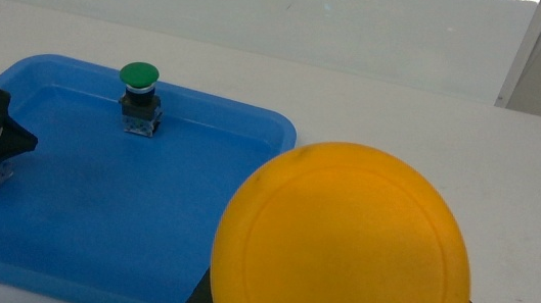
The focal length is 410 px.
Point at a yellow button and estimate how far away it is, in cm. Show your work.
Location: (342, 262)
Edge pixels: (212, 255), (466, 255)
Size in the image = 466 - 212 = 254 px
True size ≈ 4.0 cm
Depth = focal length × true size / size in the image = 410 × 4.0 / 254 = 6.5 cm
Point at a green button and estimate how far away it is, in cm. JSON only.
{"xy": [138, 77], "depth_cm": 39.9}
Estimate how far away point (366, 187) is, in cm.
6.5
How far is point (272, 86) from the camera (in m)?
0.562
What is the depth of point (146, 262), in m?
0.337
